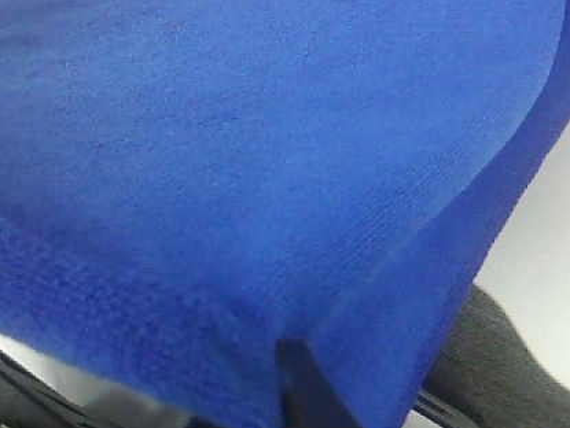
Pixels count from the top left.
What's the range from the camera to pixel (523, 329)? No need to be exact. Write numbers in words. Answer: thirty-three centimetres
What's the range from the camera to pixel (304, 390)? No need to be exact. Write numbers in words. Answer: ten centimetres
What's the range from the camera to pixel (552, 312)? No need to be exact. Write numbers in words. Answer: thirty-three centimetres
